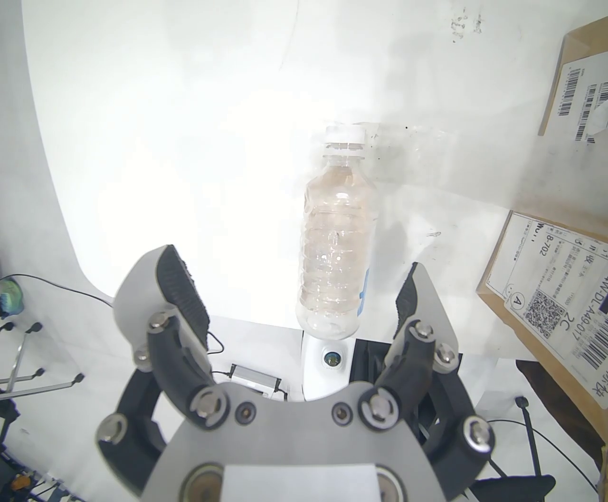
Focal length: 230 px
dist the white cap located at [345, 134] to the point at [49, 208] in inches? 62.9 inches
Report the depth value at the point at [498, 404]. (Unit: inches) 46.5 inches
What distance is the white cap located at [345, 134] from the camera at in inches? 6.2 inches
